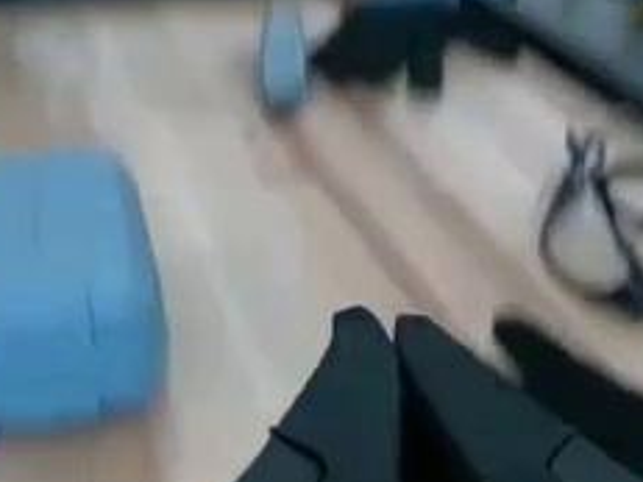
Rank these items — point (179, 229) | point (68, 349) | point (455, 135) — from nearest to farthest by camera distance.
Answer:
point (68, 349) → point (179, 229) → point (455, 135)

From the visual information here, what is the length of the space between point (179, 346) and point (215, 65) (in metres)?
0.289

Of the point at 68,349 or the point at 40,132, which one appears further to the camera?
the point at 40,132

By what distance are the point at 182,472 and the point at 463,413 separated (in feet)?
0.689

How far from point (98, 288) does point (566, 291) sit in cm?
19.7

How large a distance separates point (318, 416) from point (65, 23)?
1.975 ft

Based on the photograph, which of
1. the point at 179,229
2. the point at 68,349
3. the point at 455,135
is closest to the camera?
the point at 68,349

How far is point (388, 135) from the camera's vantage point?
1.631ft

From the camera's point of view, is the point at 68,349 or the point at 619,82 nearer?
the point at 68,349

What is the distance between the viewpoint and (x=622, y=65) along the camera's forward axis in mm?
589

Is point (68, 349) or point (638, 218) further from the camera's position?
point (638, 218)

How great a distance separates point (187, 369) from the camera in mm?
318

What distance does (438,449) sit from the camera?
8.0 cm

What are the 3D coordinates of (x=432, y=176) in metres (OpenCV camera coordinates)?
(0.056, -0.032, 0.457)

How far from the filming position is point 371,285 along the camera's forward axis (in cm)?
37.1

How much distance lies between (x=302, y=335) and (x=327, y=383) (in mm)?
252

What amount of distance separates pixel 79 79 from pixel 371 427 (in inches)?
19.71

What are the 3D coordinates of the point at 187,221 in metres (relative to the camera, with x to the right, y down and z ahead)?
(-0.060, -0.009, 0.405)

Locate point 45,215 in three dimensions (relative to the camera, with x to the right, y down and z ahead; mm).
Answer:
(-95, -9, 311)

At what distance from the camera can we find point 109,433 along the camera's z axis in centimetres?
28.8

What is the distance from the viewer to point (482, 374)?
9.1cm

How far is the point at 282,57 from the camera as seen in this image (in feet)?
1.764

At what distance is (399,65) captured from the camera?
0.585 m
